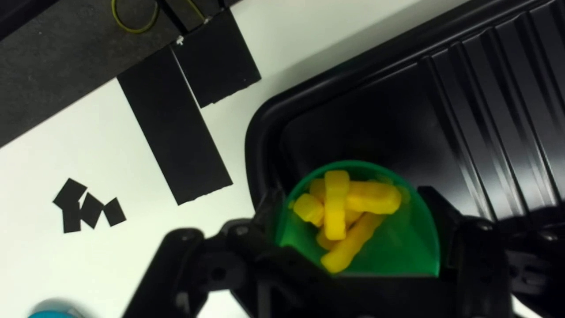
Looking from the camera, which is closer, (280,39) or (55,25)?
(280,39)

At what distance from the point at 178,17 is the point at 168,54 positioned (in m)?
0.983

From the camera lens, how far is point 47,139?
265 millimetres

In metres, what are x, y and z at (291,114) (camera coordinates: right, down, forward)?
(0.005, -0.027, 0.191)

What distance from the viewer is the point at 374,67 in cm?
17.3

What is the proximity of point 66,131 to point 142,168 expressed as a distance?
7.2cm

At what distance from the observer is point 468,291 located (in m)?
0.079

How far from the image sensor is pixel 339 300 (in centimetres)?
7.6

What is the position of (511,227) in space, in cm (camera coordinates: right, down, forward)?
(13.7, 4.1, 19.6)

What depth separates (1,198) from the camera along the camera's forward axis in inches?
11.36

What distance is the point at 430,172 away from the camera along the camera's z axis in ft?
0.652

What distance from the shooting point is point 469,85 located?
185mm

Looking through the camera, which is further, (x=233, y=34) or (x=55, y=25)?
(x=55, y=25)

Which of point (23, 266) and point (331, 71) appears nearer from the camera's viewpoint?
point (331, 71)

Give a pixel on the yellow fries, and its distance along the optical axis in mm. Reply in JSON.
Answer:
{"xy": [336, 208], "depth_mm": 156}

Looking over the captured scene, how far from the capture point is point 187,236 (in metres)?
0.114

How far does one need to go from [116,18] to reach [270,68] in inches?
45.16

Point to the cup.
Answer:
(408,250)

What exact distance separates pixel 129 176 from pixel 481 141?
0.807 feet
